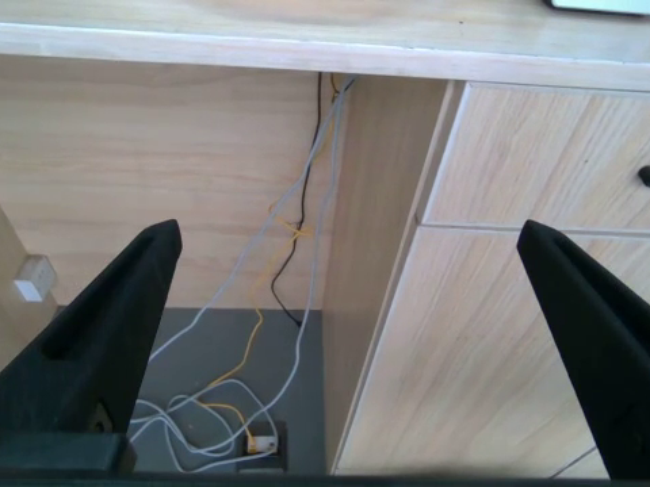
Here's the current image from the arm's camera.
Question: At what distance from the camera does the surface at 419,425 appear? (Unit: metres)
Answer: 0.715 m

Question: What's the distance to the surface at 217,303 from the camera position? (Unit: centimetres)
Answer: 125.5 cm

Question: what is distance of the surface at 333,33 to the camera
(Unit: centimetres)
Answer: 29.1 cm

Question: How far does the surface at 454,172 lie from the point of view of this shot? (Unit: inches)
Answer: 14.6 in

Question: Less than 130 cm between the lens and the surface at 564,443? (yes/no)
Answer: yes

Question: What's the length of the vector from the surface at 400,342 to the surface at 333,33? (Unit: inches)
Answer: 14.7 in

